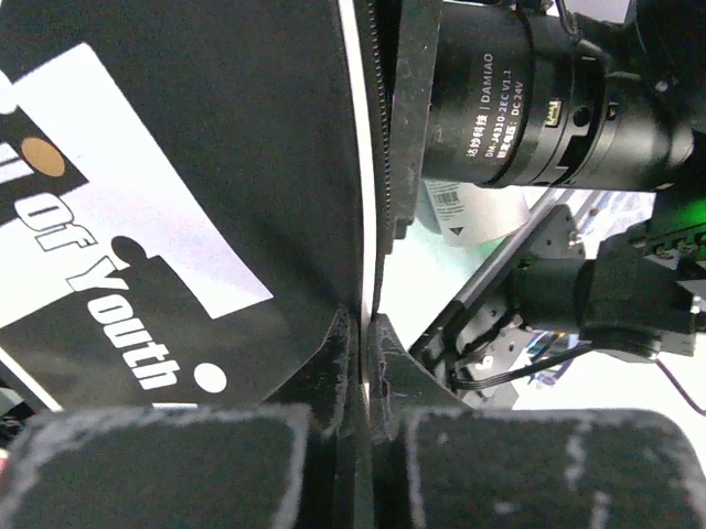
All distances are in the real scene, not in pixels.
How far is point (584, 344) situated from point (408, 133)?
279 millimetres

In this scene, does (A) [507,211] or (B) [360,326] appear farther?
(A) [507,211]

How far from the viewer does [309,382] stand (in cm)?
8.9

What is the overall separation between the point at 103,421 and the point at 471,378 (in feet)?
1.23

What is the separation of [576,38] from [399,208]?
2.92 inches

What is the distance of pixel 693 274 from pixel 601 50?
0.298ft

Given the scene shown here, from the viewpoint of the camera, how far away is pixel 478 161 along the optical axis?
144mm

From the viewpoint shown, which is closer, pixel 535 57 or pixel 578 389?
pixel 535 57

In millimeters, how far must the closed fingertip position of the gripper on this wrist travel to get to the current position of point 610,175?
94

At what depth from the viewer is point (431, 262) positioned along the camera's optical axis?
36.4 centimetres

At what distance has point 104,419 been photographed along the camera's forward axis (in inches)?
1.35

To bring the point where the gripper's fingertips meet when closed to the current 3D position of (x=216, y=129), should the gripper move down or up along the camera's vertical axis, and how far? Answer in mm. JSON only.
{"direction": "up", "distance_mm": 59}

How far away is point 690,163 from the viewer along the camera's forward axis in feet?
0.50

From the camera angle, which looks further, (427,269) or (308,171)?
(427,269)

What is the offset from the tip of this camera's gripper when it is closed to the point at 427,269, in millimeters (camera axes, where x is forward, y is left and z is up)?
(212, -53, 14)

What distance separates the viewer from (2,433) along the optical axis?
7.54 inches

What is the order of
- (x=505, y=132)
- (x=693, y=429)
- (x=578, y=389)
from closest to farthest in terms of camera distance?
(x=505, y=132) → (x=578, y=389) → (x=693, y=429)

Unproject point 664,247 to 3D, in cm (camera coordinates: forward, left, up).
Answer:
(16.9, -11.5, 0.6)

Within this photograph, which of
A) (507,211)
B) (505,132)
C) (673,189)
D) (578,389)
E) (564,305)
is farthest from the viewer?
(578,389)

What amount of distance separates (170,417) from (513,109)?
129mm

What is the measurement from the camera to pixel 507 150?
141 mm

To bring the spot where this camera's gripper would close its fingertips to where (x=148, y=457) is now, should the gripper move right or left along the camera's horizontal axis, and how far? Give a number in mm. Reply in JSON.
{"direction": "left", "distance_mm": 18}

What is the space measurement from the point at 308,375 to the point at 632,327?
11.30 inches

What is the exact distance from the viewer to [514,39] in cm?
13.4

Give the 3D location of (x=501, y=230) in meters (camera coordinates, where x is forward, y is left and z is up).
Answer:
(0.316, -0.100, 0.023)

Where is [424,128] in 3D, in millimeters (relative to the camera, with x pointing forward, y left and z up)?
(125, -19, 36)

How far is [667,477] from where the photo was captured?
0.099ft
